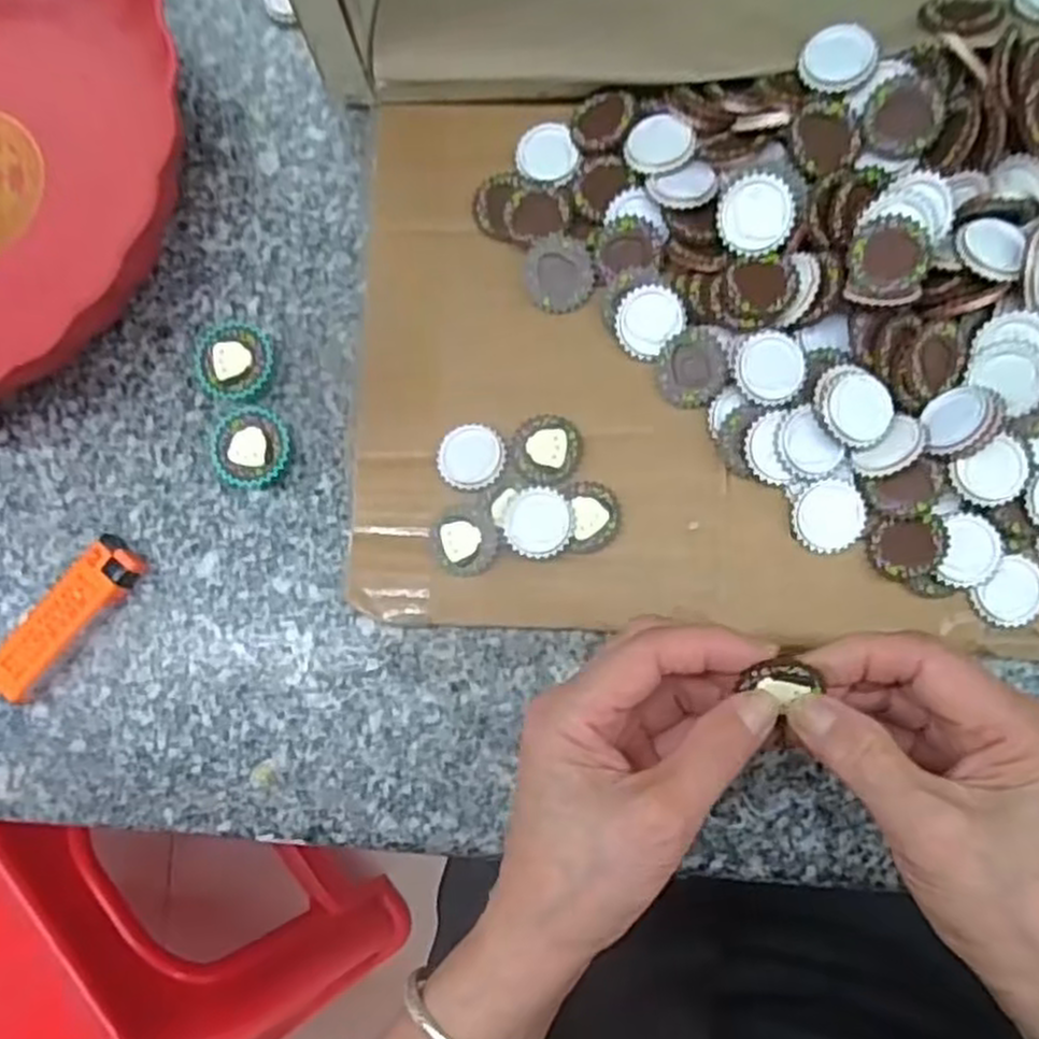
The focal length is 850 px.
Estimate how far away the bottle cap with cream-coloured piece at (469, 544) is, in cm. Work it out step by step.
Edges: (464, 505), (464, 574)
True span ~ 2.8 cm
Apparent span = 574 - 505 = 69 px
Depth = focal length * true span / apparent span = 850 * 2.8 / 69 = 34.5 cm
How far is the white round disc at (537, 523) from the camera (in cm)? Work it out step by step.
Edges: (537, 486), (537, 559)
True span ~ 2.9 cm
Apparent span = 559 - 486 = 73 px
Depth = focal length * true span / apparent span = 850 * 2.9 / 73 = 33.8 cm
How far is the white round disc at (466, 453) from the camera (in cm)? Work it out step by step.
Edges: (435, 456), (505, 456)
True span ~ 2.9 cm
Apparent span = 505 - 435 = 70 px
Depth = focal length * true span / apparent span = 850 * 2.9 / 70 = 35.2 cm
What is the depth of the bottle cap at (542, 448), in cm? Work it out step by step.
Edges: (511, 448), (581, 448)
True span ~ 2.9 cm
Apparent span = 581 - 511 = 70 px
Depth = focal length * true span / apparent span = 850 * 2.9 / 70 = 35.2 cm
